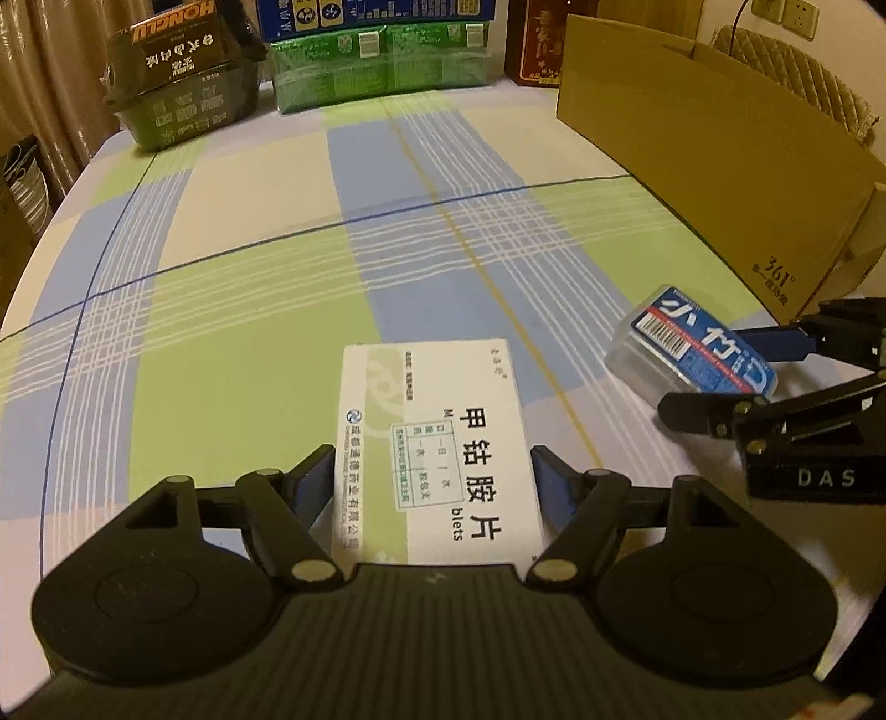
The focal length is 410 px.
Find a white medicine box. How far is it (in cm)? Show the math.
Pixel: (438, 442)
Edge pixels: (336, 454), (529, 458)
Apparent size = sqrt((529 - 336)**2 + (458 - 454)**2) = 193 px
Actual size ~ 6.6 cm
Depth = focal length * actual size / apparent size = 410 * 6.6 / 193 = 14.0 cm
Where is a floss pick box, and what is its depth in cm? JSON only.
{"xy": [693, 343], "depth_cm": 16.6}
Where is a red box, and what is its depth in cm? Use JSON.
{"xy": [537, 50], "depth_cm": 41.4}
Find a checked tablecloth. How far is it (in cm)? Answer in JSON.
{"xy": [249, 331], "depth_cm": 21.3}
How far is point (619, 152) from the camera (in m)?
0.33
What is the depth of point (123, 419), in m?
0.18
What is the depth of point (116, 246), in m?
0.27
